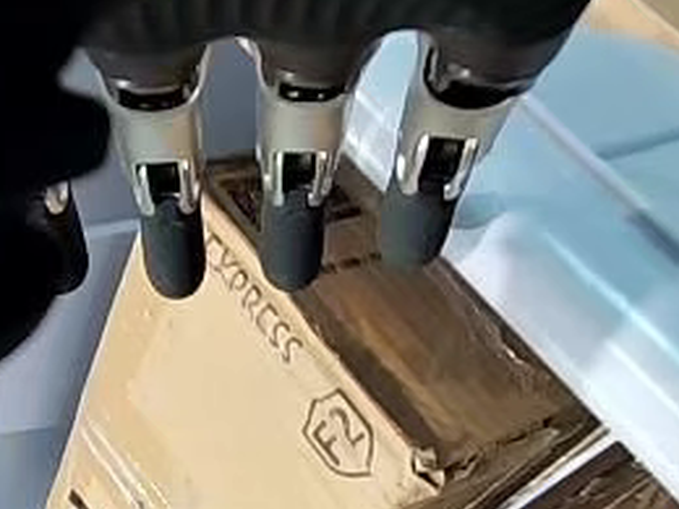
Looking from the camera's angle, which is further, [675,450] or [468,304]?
[468,304]

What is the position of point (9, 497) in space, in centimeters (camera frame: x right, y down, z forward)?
(-17.3, 12.6, 40.3)

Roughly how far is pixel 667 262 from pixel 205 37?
3.61 inches

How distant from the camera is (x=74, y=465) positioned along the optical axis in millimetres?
356

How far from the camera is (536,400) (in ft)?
0.857

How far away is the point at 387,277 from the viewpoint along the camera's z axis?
0.894ft

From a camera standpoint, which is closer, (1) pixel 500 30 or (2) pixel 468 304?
(1) pixel 500 30

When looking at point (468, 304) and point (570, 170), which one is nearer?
point (570, 170)

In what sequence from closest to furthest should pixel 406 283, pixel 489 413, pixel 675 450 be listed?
pixel 675 450 → pixel 489 413 → pixel 406 283

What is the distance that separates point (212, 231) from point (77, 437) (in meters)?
0.146

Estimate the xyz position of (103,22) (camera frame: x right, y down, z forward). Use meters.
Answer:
(-0.019, -0.018, 0.067)

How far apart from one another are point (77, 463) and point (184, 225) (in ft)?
0.745

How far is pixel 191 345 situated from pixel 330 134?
147 millimetres

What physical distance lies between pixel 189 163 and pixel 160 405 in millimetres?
166

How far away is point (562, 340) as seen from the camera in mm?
144

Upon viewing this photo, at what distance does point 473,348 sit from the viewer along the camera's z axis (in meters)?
0.266

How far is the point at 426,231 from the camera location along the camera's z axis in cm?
15.7

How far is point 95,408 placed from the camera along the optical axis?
332 millimetres

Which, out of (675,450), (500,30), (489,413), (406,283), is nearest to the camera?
(500,30)

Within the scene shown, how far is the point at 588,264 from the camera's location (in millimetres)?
144

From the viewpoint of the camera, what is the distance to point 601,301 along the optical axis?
14.2 cm

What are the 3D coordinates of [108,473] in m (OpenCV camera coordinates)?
(-0.099, 0.094, 0.337)

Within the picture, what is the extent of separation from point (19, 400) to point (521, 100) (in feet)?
0.935
